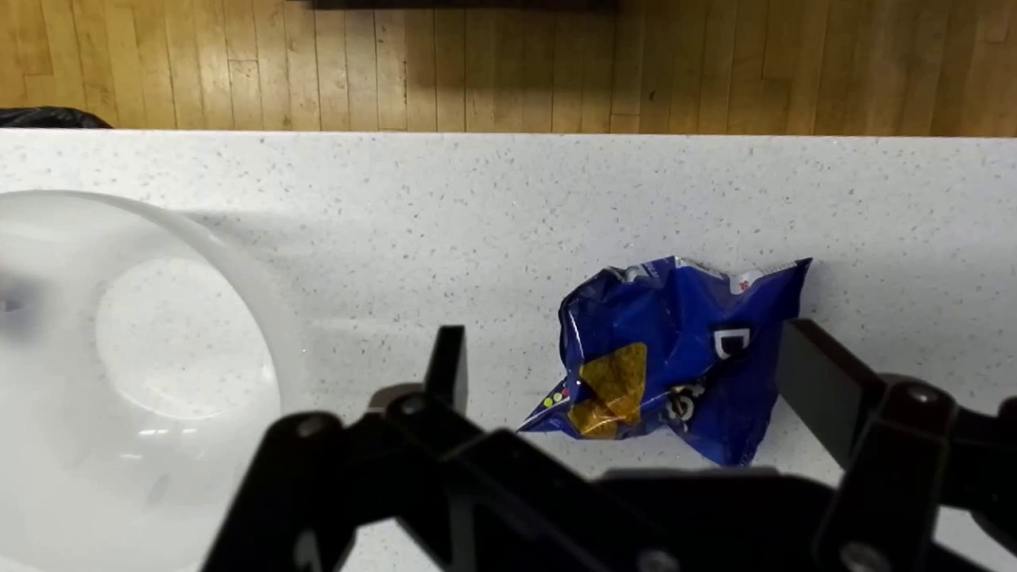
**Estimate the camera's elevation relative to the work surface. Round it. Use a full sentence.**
The camera is 34 cm above the work surface.

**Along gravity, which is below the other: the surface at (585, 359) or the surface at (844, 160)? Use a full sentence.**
Of the surface at (585, 359) and the surface at (844, 160), the surface at (844, 160) is lower.

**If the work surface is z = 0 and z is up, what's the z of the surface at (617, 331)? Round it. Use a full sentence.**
The surface at (617, 331) is 4 cm above the work surface.

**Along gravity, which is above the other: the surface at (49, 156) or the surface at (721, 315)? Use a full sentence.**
The one that's higher is the surface at (721, 315).

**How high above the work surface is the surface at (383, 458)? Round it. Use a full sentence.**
Relative to the work surface, the height of the surface at (383, 458) is 25 cm.

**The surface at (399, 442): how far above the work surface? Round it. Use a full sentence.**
Measured up from the work surface, the surface at (399, 442) is at 25 cm.

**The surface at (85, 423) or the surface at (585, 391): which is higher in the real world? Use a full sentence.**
The one that's higher is the surface at (585, 391).

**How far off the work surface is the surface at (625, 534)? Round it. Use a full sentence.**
Measured up from the work surface, the surface at (625, 534) is at 28 cm.

